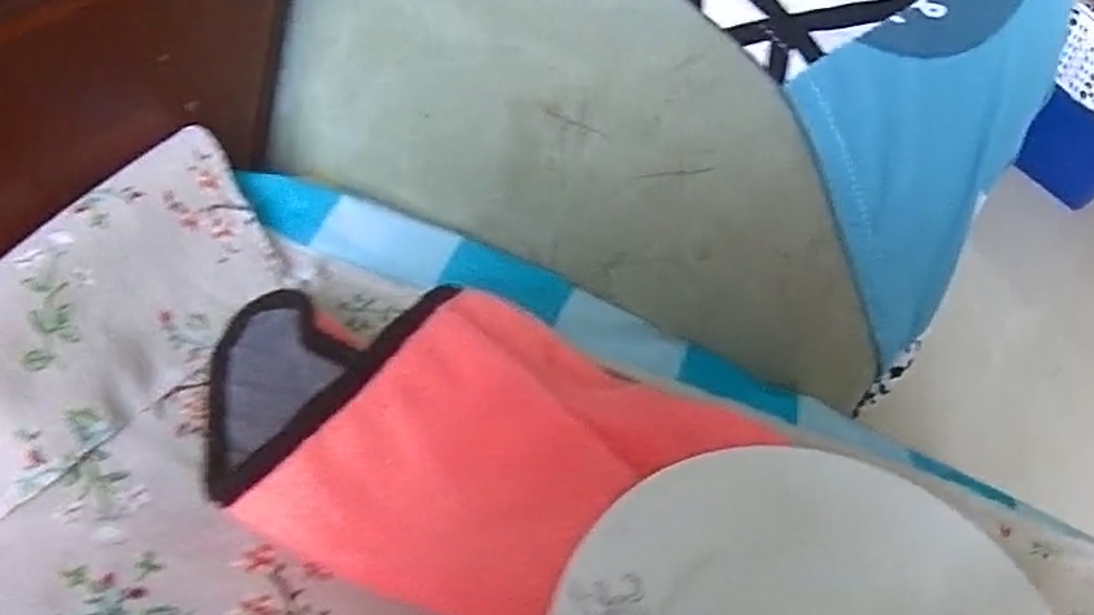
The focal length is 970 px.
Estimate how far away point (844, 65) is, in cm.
33.9
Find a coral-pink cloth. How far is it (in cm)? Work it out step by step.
Location: (452, 488)
Edges: (391, 355), (574, 547)
Size in the image = √((574 - 391)² + (547 - 355)²) = 265 px
Physical size ≈ 8.3 cm
Distance from the camera = focal length × physical size / size in the image = 970 × 8.3 / 265 = 30.4 cm
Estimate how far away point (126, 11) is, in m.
0.28
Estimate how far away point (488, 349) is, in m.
0.32
